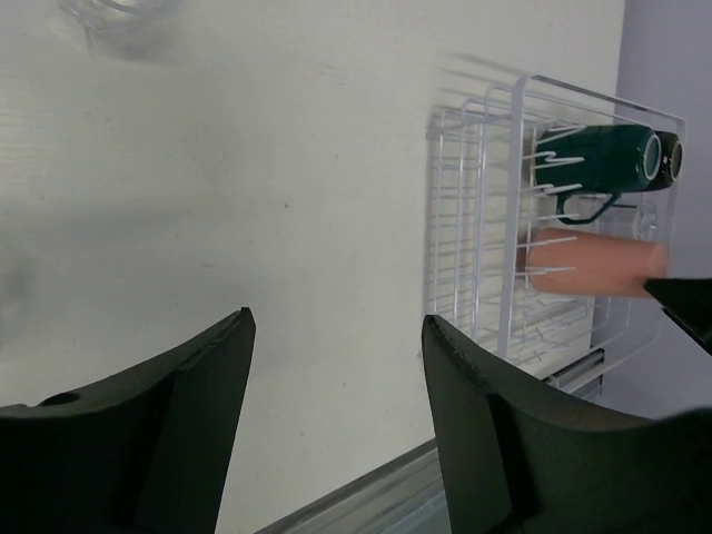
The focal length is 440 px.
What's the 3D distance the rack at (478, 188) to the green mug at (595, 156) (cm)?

12.8 cm

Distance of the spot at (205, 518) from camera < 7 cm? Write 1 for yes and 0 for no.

0

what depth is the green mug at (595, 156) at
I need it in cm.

47.2 cm

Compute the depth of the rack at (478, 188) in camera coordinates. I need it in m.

0.498 m

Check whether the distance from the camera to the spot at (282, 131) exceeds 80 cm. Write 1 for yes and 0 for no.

0

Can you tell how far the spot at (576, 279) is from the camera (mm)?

505 mm

